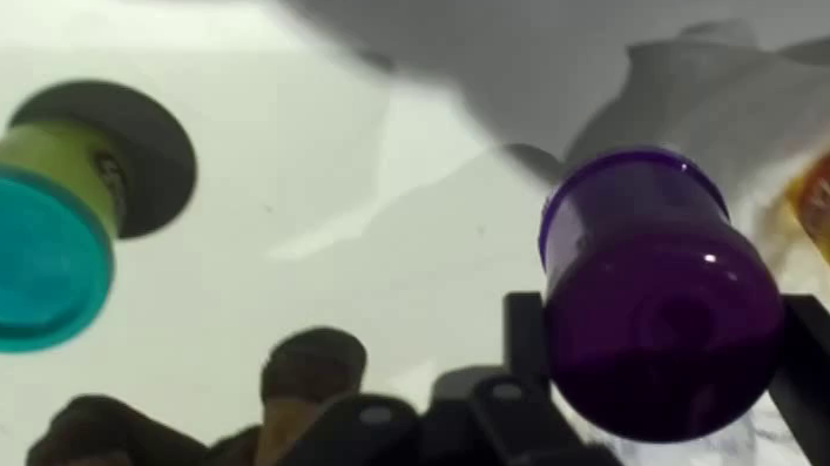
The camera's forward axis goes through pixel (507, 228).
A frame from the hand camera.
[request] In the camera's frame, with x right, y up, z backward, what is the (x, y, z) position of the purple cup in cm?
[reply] (2.7, -1.1, -15.3)
